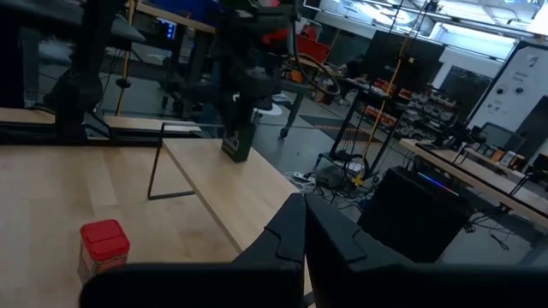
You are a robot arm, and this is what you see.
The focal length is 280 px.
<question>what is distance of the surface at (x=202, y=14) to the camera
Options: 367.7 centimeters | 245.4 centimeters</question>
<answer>245.4 centimeters</answer>
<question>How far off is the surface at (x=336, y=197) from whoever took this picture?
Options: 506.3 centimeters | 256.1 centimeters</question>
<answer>256.1 centimeters</answer>
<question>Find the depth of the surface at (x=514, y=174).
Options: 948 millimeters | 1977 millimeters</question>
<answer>1977 millimeters</answer>
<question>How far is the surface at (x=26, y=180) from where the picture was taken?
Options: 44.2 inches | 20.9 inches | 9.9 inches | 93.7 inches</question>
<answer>20.9 inches</answer>
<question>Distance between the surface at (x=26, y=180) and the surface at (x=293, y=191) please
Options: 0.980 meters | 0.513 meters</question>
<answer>0.513 meters</answer>
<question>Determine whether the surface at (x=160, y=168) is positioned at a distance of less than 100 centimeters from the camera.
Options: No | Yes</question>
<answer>Yes</answer>
